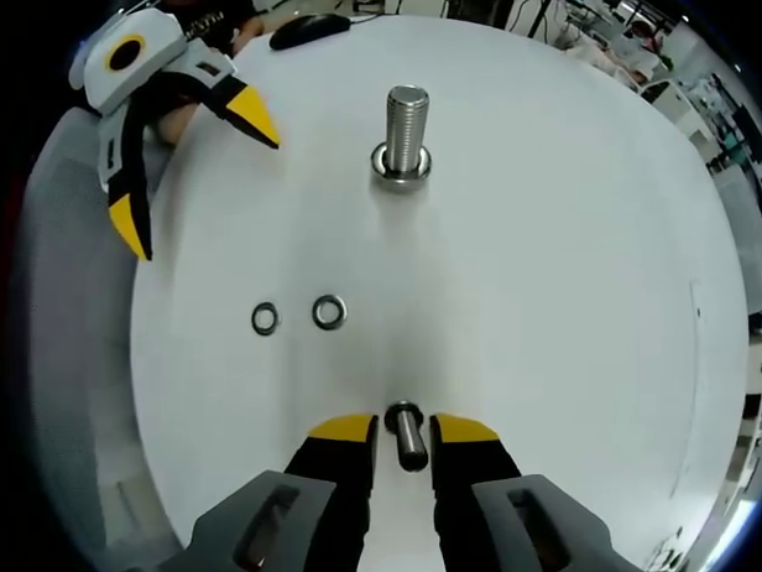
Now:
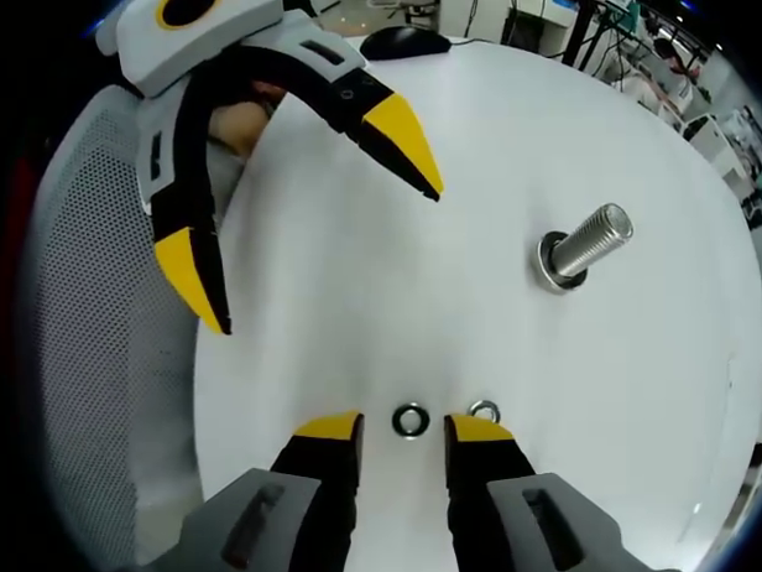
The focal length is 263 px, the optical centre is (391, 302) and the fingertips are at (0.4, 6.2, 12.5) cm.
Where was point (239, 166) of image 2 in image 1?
[167, 157]
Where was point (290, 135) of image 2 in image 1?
[204, 126]
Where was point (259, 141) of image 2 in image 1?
[182, 135]
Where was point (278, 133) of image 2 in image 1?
[197, 126]
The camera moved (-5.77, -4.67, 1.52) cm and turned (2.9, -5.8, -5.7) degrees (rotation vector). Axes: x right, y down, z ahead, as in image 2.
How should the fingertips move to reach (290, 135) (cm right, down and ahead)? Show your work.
Same point in image 1: (204, 126)
Lens distortion: too large to triangulate
Estimated depth ≈ 17.2 cm
Right of the camera ≈ -8.3 cm
Down from the camera ≈ -13.7 cm
Offset = (right, down, depth) − fingertips = (-8.3, -13.7, 17.2) − (0.4, 6.2, 12.5) = (-8.7, -19.9, 4.7) cm
If I closed now, would that point be between the fingertips? no
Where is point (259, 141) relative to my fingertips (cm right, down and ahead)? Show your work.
Same point in image 1: (182, 135)
Lens distortion: too large to triangulate
Estimated depth ≈ 17.4 cm
Right of the camera ≈ -11.4 cm
Down from the camera ≈ -13.8 cm
Offset = (right, down, depth) − fingertips = (-11.4, -13.8, 17.4) − (0.4, 6.2, 12.5) = (-11.8, -20.0, 4.9) cm
If I closed now, would that point be between the fingertips? no
